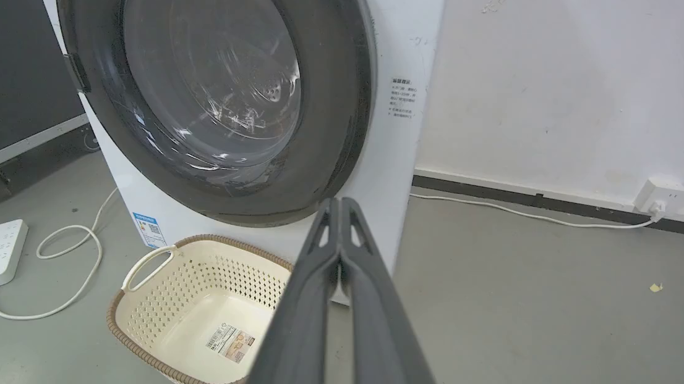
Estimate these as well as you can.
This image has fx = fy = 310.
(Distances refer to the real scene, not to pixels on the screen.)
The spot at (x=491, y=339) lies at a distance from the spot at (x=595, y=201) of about 579 millimetres.
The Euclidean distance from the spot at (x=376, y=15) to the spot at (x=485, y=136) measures 669 millimetres.
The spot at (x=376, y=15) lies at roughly 325 millimetres from the camera.
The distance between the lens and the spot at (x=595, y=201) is 881 millimetres.
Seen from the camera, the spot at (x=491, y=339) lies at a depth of 613 millimetres.
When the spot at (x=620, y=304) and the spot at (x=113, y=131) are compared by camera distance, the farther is the spot at (x=620, y=304).
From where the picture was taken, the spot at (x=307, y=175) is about 416 millimetres away.
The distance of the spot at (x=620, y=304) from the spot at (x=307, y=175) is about 783 millimetres.
